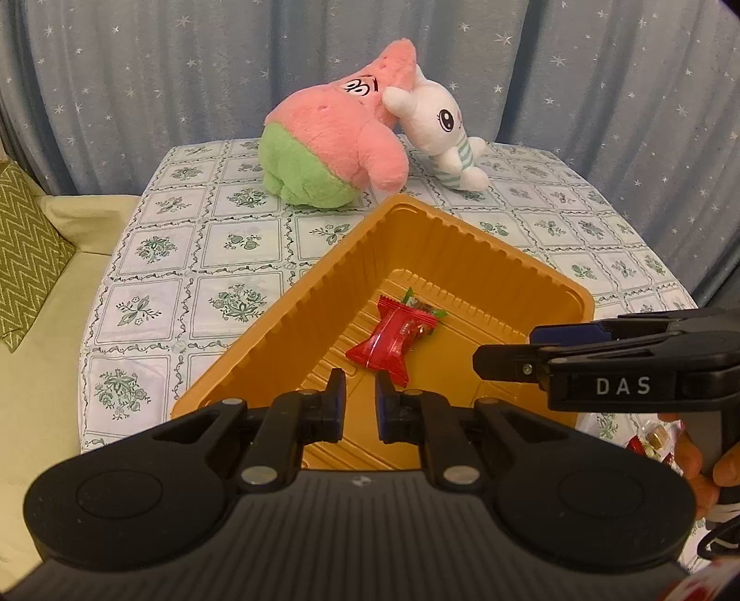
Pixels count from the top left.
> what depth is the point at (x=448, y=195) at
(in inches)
17.9 inches
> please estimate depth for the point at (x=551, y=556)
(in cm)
3.5 centimeters
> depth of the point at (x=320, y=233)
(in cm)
37.2 centimeters
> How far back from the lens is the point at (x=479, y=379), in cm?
27.0 centimeters
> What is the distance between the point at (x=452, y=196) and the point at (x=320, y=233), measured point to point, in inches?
8.0 inches
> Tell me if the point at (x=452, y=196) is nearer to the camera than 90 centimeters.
Yes
